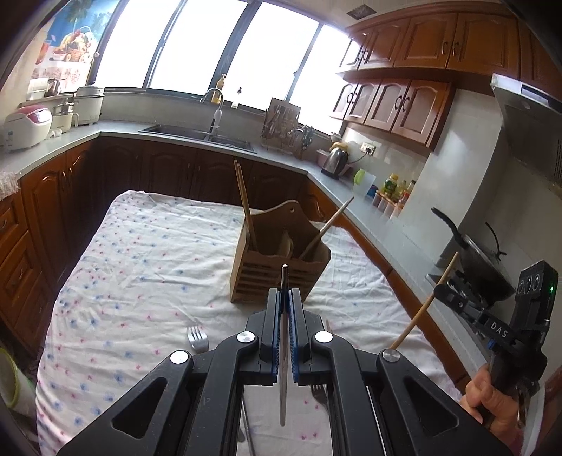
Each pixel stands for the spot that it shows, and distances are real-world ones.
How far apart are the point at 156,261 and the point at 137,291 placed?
8.7 cm

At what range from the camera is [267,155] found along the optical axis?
1.400 meters

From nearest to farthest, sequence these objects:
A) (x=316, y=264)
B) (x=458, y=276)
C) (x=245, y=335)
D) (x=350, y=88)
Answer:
(x=245, y=335) < (x=316, y=264) < (x=458, y=276) < (x=350, y=88)

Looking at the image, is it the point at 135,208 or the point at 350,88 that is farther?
the point at 350,88

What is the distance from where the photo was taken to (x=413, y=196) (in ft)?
3.263

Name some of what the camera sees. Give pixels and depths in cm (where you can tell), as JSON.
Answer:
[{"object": "cloth-covered worktop", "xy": [141, 267], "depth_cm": 34.7}, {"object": "wooden utensil holder", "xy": [278, 267]}, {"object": "thin metal chopstick", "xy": [283, 351]}]

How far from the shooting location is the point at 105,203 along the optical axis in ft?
3.578

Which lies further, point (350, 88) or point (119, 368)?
point (350, 88)

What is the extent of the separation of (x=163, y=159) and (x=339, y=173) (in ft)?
3.953

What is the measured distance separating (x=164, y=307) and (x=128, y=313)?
2.61 inches

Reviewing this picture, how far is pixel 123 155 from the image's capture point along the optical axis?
0.977m

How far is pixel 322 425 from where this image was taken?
224 millimetres

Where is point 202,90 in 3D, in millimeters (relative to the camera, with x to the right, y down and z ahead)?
(-701, -1306, 1468)

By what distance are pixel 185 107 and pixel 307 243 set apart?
1715 millimetres

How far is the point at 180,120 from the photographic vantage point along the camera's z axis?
4.778ft

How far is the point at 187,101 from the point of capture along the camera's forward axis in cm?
138.5

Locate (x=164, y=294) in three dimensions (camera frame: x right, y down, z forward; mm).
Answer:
(-203, 92, 326)

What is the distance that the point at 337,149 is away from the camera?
1470mm
